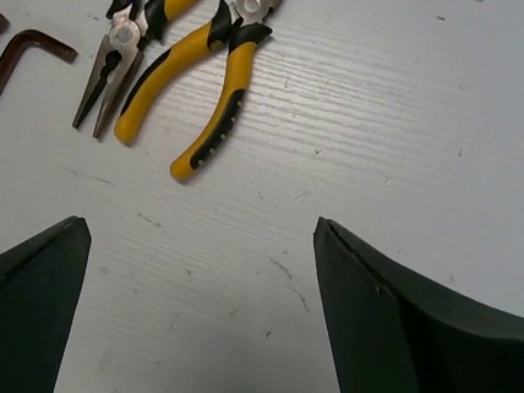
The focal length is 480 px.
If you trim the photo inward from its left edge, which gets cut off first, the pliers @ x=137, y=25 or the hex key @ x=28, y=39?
The hex key

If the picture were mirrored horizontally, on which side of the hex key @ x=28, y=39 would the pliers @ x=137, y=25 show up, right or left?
Left

